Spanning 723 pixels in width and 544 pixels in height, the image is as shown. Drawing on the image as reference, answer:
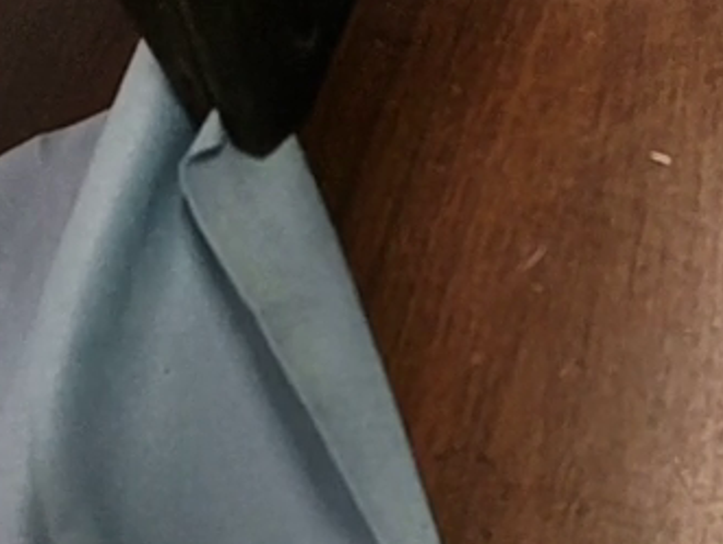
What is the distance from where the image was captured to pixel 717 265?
97 millimetres

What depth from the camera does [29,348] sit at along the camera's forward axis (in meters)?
0.11

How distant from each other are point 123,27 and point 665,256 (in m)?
0.10

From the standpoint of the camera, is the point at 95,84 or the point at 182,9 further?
the point at 95,84

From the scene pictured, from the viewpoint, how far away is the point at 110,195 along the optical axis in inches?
4.38

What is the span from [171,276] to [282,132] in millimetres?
27

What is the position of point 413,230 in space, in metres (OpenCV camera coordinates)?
(0.008, -0.006, 0.108)

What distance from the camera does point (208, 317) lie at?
10.7 centimetres

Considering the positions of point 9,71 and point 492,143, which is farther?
point 9,71

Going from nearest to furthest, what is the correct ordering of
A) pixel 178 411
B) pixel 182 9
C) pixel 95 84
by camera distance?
pixel 182 9 → pixel 178 411 → pixel 95 84

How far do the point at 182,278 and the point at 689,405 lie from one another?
2.99 inches

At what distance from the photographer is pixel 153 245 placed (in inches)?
4.36

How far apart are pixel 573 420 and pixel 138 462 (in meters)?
0.06

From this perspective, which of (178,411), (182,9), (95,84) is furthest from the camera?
(95,84)

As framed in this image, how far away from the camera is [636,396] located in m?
0.10

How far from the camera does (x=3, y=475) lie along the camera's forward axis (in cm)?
10.7

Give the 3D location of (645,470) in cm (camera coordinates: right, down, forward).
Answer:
(3.8, 2.7, 9.2)

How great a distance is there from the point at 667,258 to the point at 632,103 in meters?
0.03

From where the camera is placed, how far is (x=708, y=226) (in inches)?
3.90

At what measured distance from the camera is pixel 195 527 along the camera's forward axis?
0.324 ft

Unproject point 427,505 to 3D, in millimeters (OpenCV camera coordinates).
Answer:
(9, 32, 97)

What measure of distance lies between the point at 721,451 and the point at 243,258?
7.4 centimetres
